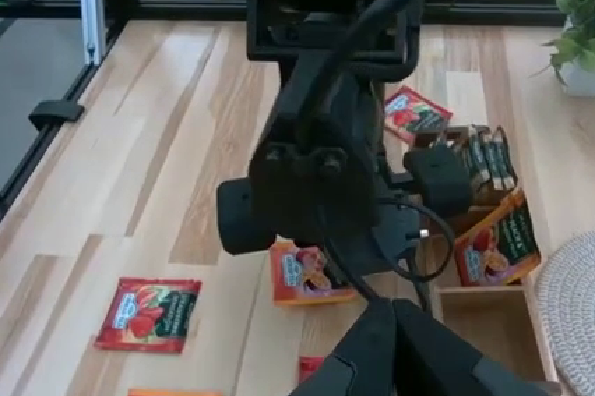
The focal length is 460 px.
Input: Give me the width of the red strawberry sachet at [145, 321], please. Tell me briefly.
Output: Roughly 7.1 cm.
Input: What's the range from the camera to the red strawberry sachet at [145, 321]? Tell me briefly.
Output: I'd say 37.9 cm.
